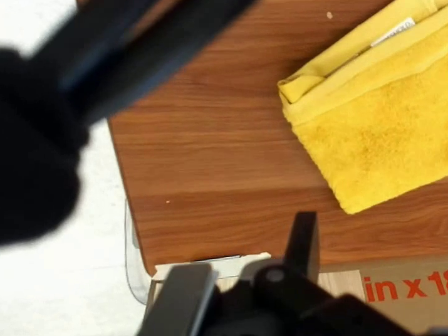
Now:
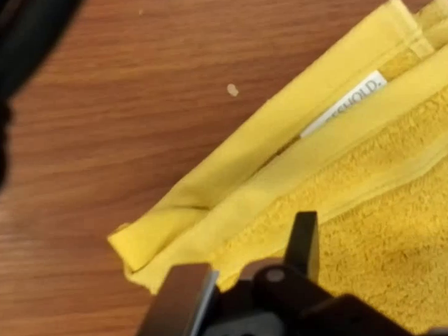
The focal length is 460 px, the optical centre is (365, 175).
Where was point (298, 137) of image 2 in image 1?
[370, 46]
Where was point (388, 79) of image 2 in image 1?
[415, 22]
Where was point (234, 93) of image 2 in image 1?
[330, 17]
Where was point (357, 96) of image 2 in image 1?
[400, 28]
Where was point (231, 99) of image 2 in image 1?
[328, 20]
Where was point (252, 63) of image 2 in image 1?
[343, 2]
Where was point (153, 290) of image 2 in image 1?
[296, 115]
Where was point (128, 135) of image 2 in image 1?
[268, 33]
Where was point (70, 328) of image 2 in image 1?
[214, 140]
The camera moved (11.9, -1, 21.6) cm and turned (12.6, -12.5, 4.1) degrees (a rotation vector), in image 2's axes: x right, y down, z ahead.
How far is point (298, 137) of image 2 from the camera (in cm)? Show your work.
Match in image 1: (370, 46)
Lens distortion: small
Without the rotation = (370, 46) rotated by (-12.6, 12.5, -4.1) degrees = (465, 145)
Shift in x = 465 - 298 = 167 px
Pixels from centre = 465 - 365 = 100 px
Depth = (focal length · move right - pixels from centre · move ahead) / shift = (460 · 11.9 - 100 · 21.6) / 167 = (5474 - 2160) / 167 = 3314 / 167 = 19.8 cm
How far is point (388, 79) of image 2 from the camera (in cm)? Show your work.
Match in image 1: (415, 22)
Lens distortion: small
Without the rotation = (415, 22) rotated by (-12.6, 12.5, -4.1) degrees = (508, 118)
Shift in x = 508 - 388 = 120 px
Pixels from centre = 508 - 365 = 143 px
Depth = (focal length · move right - pixels from centre · move ahead) / shift = (460 · 11.9 - 143 · 21.6) / 120 = (5474 - 3088.8) / 120 = 2385.2 / 120 = 19.9 cm
